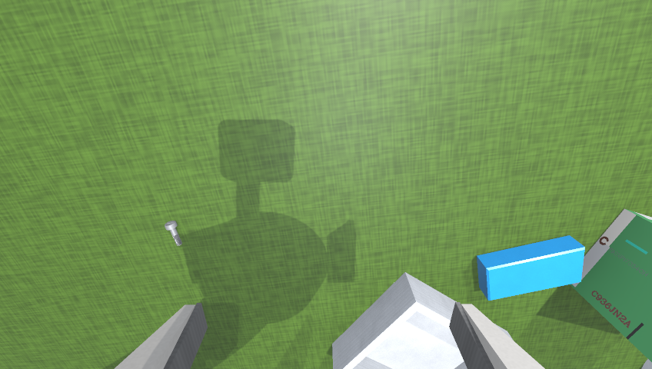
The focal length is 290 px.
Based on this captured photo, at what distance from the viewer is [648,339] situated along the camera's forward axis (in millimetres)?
177

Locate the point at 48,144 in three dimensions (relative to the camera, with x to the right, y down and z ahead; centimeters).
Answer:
(-17.6, -2.5, 18.5)

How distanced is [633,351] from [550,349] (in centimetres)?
8.0

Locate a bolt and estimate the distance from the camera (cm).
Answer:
[174, 231], 20.6 cm

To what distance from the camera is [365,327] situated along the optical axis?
0.773ft

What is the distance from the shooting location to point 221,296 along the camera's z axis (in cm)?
23.9

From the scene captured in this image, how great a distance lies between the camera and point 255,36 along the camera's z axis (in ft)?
0.526

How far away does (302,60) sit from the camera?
0.543ft

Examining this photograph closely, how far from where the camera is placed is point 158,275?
230 mm

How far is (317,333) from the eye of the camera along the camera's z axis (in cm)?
25.9

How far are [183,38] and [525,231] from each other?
0.260 m

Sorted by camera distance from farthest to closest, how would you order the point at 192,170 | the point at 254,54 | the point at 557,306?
the point at 557,306 > the point at 192,170 > the point at 254,54

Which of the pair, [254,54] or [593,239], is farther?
[593,239]

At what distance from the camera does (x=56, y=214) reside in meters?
0.206

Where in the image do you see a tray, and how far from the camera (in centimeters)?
(410,339), 25.9 centimeters

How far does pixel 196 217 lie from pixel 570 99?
0.254 m

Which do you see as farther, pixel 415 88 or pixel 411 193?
pixel 411 193

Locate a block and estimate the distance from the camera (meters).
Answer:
(530, 267), 0.209 meters

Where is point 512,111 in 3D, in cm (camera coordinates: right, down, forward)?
(11.5, -4.5, 17.9)

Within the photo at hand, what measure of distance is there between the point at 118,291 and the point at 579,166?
1.163 feet
